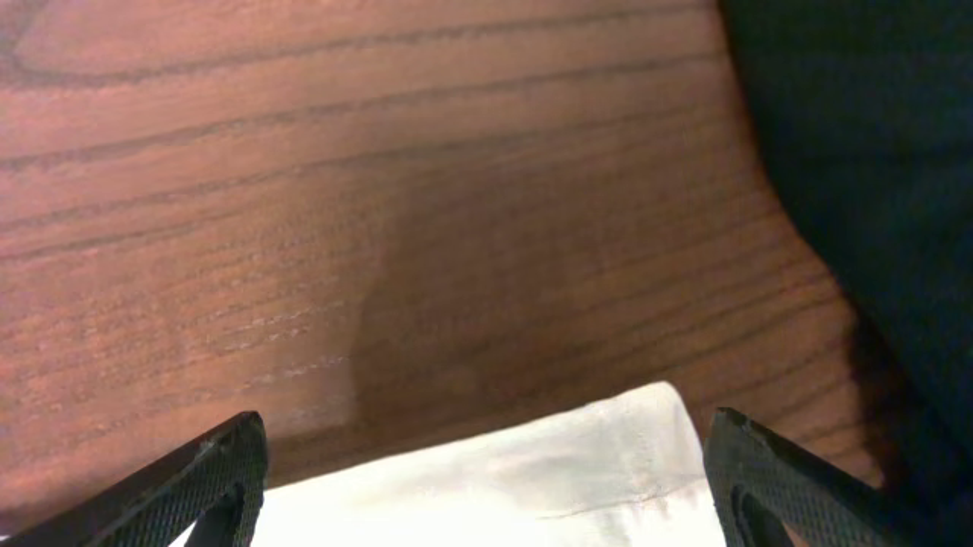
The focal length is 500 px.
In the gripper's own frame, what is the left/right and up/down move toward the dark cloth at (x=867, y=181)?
8.9 cm to the right, 4.3 cm up
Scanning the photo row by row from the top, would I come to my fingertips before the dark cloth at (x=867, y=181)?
no
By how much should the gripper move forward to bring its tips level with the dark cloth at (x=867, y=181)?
4.1 cm
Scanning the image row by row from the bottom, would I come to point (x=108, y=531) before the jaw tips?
yes
